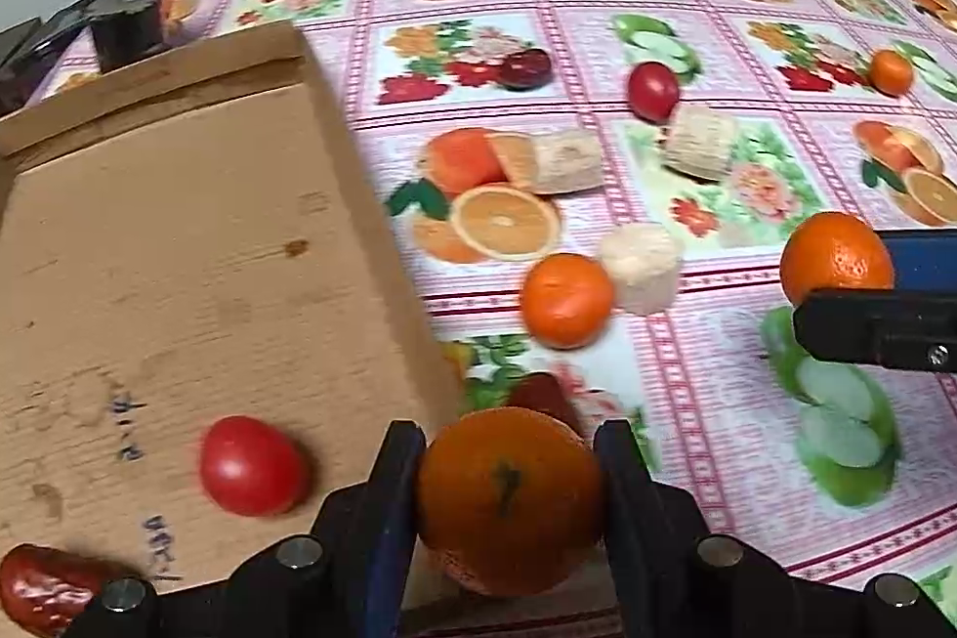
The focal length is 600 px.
How far into the scene is the cardboard tray, counting from the camera? 22.6cm.
How broad is the orange? 3.2cm.
